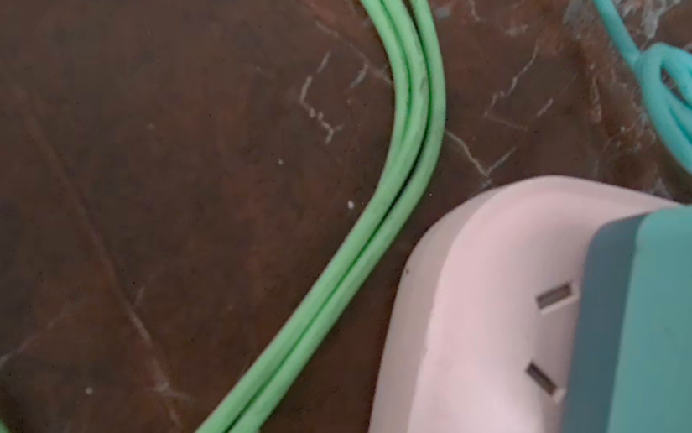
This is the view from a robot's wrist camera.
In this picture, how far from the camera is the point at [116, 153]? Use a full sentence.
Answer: Along the camera's viewing axis, the point at [116, 153] is 11 centimetres out.
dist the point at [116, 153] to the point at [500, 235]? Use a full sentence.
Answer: From the point at [116, 153] to the point at [500, 235] it is 7 centimetres.
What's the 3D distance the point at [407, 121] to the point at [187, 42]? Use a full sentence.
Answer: Measured point to point, the point at [407, 121] and the point at [187, 42] are 4 centimetres apart.
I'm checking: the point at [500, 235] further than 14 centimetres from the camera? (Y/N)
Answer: N
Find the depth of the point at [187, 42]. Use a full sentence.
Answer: The point at [187, 42] has a depth from the camera of 12 centimetres.
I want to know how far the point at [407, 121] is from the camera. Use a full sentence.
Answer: From where the picture was taken, the point at [407, 121] is about 12 centimetres away.
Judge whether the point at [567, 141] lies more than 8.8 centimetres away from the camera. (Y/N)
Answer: Y
